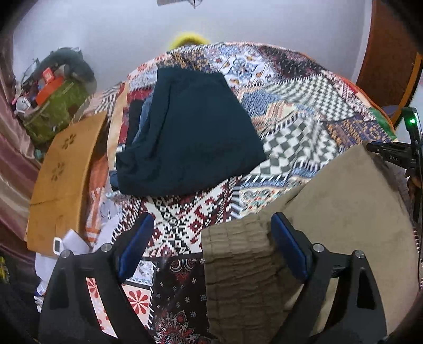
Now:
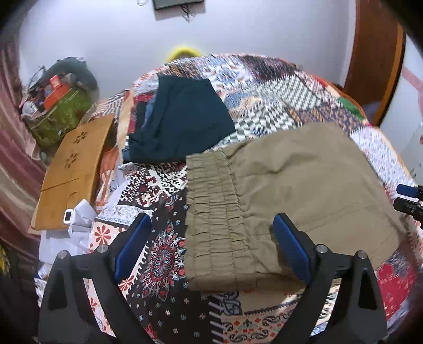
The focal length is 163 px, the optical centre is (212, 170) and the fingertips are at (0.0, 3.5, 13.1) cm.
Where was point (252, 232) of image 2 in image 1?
out of view
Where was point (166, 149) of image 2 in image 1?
[167, 178]
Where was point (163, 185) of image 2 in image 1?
[165, 229]
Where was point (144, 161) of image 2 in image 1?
[136, 194]
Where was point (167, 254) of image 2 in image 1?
[178, 338]
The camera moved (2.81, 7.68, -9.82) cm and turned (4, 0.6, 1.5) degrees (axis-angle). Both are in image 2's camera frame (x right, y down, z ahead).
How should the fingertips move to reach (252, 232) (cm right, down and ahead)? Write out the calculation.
In image 1: out of view, so can't triangulate
Estimated depth ≈ 12.3 cm
Right of the camera ≈ 3.2 cm
Down from the camera ≈ 5.0 cm
From the fingertips = (right, down, depth) − fingertips = (3.2, 5.0, 12.3) − (0.0, 3.5, 13.1) = (3.2, 1.5, -0.8) cm
Between the fingers? maybe
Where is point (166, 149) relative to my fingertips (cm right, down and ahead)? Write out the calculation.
In image 1: (167, 178)
Lens distortion: small
Corrected for the turn = (167, 178) rotated by (-4, -0.6, -1.5) degrees = (165, 191)
Shift in y = 191 − 149 = 42 px
Pixels from centre = 191 − 170 = 21 px
Depth = (focal length × move down − pixels from centre × move ahead) / shift = (163 × 7.68 − 21 × (-9.82)) / 42 = (1251.84 − (-206.22)) / 42 = 1458.06 / 42 = 34.7 cm
Right of the camera ≈ -10.2 cm
Down from the camera ≈ -4.6 cm
From the fingertips = (right, down, depth) − fingertips = (-10.2, -4.6, 34.7) − (0.0, 3.5, 13.1) = (-10.2, -8.1, 21.6) cm
Between the fingers? no
